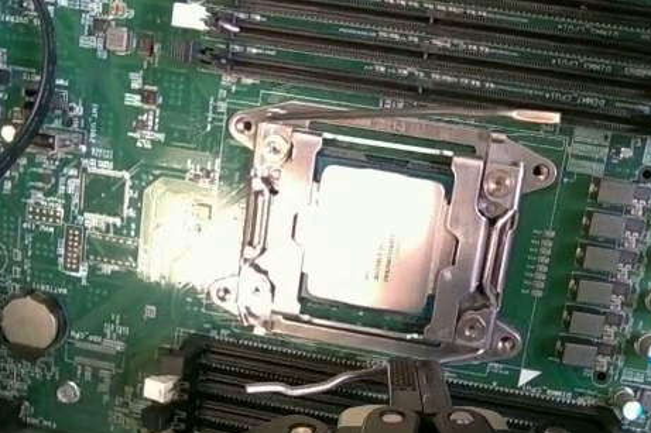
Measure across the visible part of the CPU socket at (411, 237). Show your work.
Physical size ~ 8.3 cm
Edge pixels: (247, 209), (509, 254)
Size in the image = sqrt((509 - 247)**2 + (254 - 209)**2) = 266 px
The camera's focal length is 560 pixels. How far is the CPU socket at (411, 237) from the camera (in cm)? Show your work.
Distance from the camera = focal length * physical size / size in the image = 560 * 8.3 / 266 = 17.5 cm
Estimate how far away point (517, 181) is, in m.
0.17
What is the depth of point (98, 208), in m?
0.19
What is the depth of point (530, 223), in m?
0.17
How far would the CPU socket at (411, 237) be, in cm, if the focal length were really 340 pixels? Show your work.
Distance from the camera = focal length * physical size / size in the image = 340 * 8.3 / 266 = 10.6 cm
